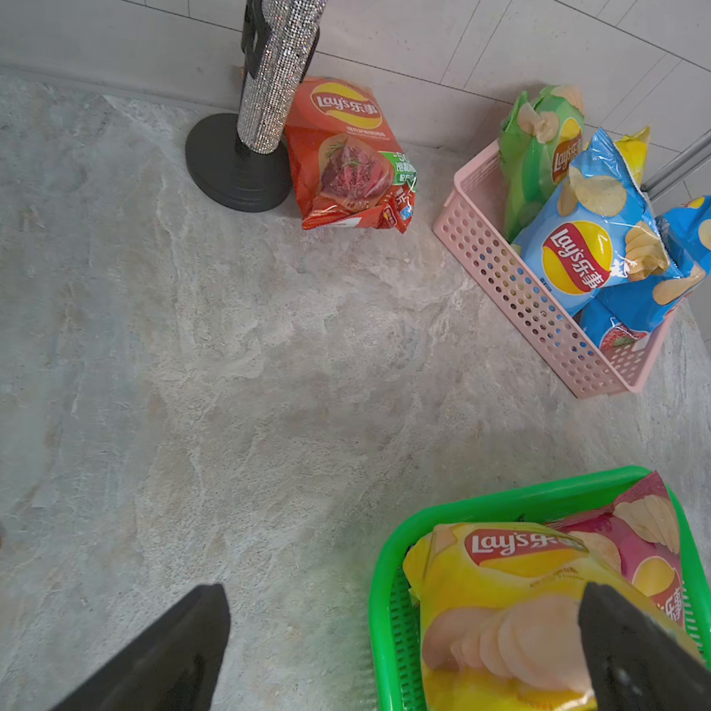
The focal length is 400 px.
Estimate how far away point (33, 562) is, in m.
0.286
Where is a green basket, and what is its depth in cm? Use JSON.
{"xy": [554, 499], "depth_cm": 38.1}
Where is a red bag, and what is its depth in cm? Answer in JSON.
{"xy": [352, 171], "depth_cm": 40.1}
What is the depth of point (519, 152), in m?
0.501
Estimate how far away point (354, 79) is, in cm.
49.1
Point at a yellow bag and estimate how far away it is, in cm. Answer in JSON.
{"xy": [499, 579], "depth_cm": 24.3}
